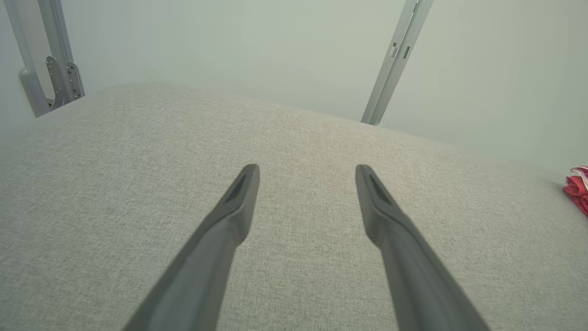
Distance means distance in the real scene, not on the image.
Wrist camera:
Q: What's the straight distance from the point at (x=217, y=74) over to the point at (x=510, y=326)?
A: It's about 0.739 metres.
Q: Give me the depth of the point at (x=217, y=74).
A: The camera is 0.672 metres from the point at (x=217, y=74).
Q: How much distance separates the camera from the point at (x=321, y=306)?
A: Looks like 0.176 metres.
